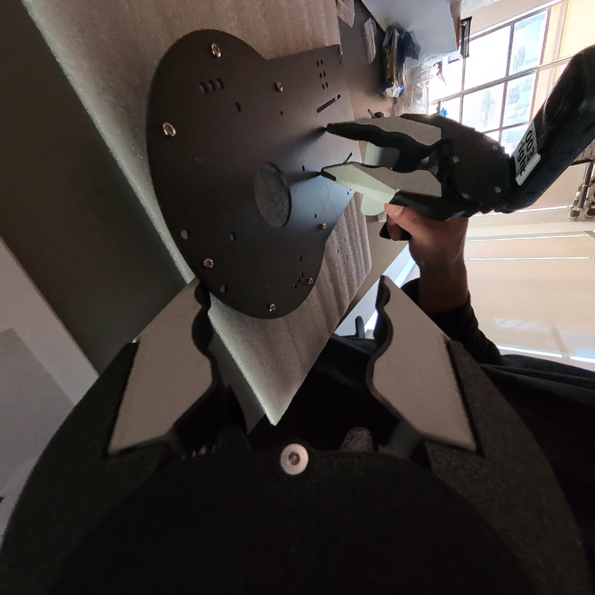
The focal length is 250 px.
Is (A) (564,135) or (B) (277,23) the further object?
(B) (277,23)

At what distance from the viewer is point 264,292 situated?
0.556ft

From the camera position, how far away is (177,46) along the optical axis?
113 mm

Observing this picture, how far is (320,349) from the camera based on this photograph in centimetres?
27.7

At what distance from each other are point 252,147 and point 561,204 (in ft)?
22.29

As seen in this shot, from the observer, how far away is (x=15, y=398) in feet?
0.30

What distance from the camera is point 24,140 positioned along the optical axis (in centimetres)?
8.9

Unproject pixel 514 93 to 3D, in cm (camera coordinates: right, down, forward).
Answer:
(376.2, -354.1, 433.2)

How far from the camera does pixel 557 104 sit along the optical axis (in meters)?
0.16

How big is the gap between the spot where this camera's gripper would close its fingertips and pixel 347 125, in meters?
0.16

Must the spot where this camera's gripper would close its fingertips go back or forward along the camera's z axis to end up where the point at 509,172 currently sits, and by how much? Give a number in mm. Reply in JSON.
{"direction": "forward", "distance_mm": 64}

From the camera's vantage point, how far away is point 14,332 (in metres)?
0.09

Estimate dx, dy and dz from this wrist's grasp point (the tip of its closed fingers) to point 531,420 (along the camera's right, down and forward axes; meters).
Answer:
(0.183, 0.111, 0.043)

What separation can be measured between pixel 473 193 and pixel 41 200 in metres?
0.28

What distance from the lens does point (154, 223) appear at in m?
0.12

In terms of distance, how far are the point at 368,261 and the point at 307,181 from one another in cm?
20.7

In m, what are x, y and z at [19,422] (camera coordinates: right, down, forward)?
(-0.104, 0.047, 0.093)

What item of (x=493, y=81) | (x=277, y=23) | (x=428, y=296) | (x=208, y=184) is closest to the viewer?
(x=208, y=184)

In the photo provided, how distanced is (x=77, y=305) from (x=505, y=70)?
266.96 inches

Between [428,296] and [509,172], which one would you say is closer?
[509,172]

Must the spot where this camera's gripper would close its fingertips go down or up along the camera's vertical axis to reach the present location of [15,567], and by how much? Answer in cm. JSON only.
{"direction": "down", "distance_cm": 5.9}

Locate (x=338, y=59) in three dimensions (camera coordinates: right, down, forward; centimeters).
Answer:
(4.1, -23.5, 24.7)

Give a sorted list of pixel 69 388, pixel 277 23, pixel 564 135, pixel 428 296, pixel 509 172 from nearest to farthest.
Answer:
1. pixel 69 388
2. pixel 564 135
3. pixel 277 23
4. pixel 509 172
5. pixel 428 296

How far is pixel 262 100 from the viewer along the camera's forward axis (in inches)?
6.30

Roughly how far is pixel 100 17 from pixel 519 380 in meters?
0.36

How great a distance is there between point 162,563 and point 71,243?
0.12 metres

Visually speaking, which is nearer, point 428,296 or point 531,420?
point 531,420
